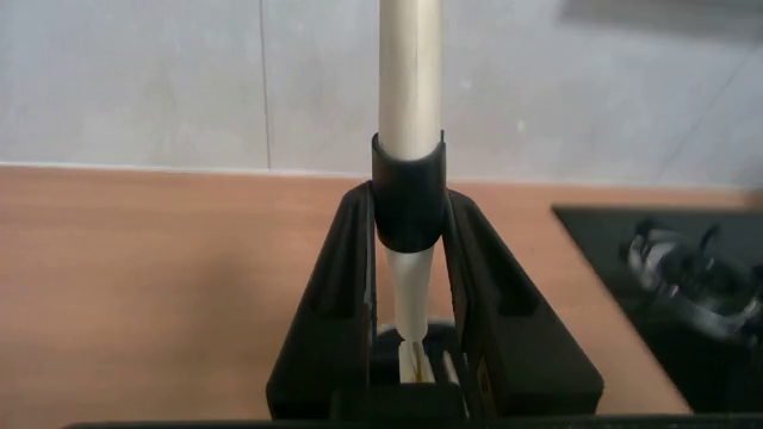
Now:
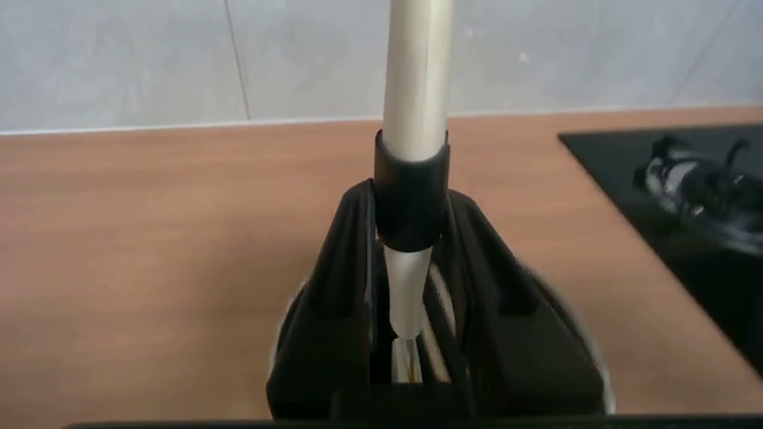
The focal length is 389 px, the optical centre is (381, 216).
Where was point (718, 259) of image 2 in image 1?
[689, 337]
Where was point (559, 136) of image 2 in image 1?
[552, 207]
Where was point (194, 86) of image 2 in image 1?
[225, 135]
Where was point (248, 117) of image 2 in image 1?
[269, 166]
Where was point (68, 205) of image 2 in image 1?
[102, 239]
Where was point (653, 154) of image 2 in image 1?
[636, 232]
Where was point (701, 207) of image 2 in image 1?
[676, 287]
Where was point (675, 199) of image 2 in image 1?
[653, 276]
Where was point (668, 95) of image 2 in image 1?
[653, 176]
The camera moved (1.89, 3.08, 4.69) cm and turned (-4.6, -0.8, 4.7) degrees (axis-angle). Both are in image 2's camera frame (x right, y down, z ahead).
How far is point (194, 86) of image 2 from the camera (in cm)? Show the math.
Match in image 1: (225, 135)
Lens distortion: small
Corrected for the turn = (225, 135) rotated by (4.6, 0.8, -4.7) degrees = (221, 116)
Disparity in y = 116 - 86 = 30 px
Pixels from centre = 116 - 216 = -100 px
Depth = (focal length * move down - pixels from centre * move ahead) / disparity = (389 * 3.08 - (-100) * 4.69) / 30 = (1198.12 - (-469)) / 30 = 1667.12 / 30 = 55.6 cm
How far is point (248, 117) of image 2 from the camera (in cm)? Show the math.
Match in image 1: (269, 166)
Lens distortion: small
Corrected for the turn = (269, 166) rotated by (4.6, 0.8, -4.7) degrees = (268, 143)
Disparity in y = 143 - 117 = 26 px
Pixels from centre = 143 - 216 = -73 px
Depth = (focal length * move down - pixels from centre * move ahead) / disparity = (389 * 3.08 - (-73) * 4.69) / 26 = (1198.12 - (-342.37)) / 26 = 1540.49 / 26 = 59.2 cm
